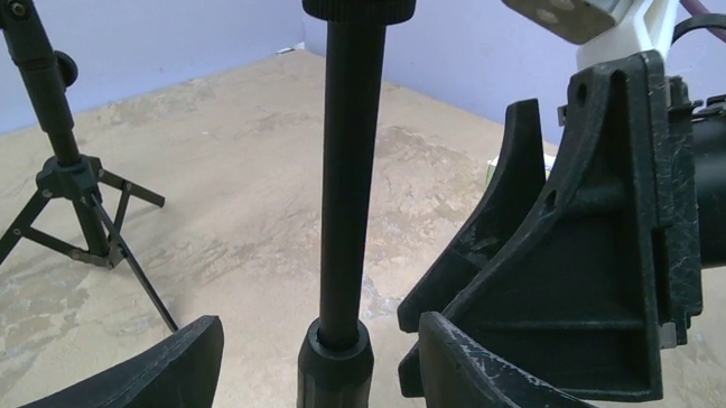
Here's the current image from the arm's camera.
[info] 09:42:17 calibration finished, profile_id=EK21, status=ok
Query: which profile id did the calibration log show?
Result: the log shows profile id EK21.
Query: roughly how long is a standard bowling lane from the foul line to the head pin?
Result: it's 60 feet, or about 18.3 metres.
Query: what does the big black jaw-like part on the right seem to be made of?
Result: hard black plastic, by the look of it
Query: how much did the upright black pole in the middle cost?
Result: can't tell from the photo
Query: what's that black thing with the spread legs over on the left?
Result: it looks like a small black tripod stand.
